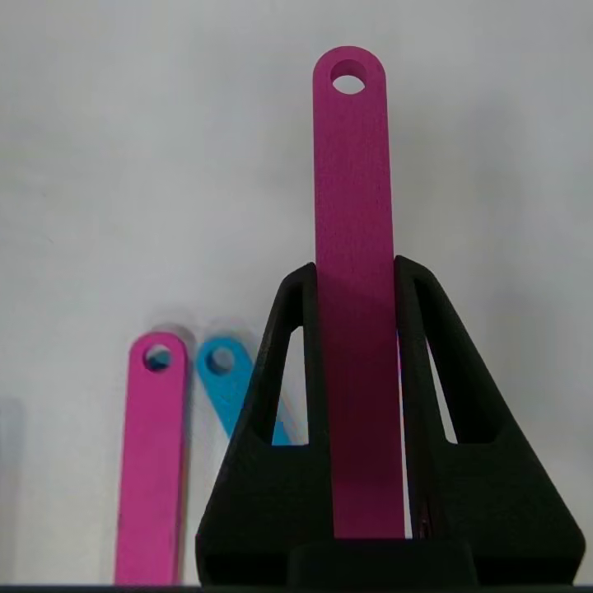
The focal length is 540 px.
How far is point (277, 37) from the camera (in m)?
0.203
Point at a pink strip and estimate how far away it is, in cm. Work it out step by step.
Pixel: (154, 431)
Edges: (123, 457), (182, 460)
Size in the image = sqrt((182 - 123)**2 + (460 - 457)**2) = 59 px
Physical size ~ 2.0 cm
Depth = focal length * physical size / size in the image = 540 * 2.0 / 59 = 18.3 cm
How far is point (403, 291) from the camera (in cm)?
11.6
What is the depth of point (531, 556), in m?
0.068
